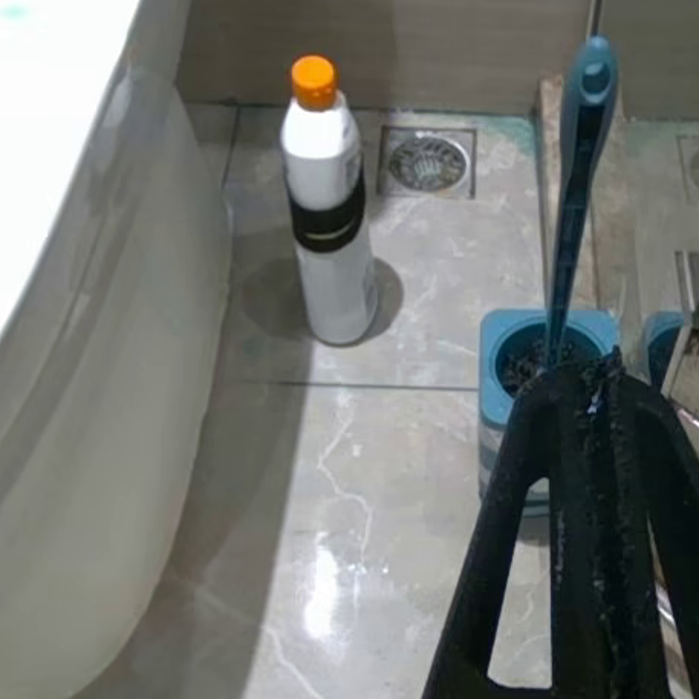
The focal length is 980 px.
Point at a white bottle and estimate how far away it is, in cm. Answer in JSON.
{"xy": [321, 133], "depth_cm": 67.6}
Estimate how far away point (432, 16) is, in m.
0.90
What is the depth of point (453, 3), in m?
0.89
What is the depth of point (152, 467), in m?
0.71
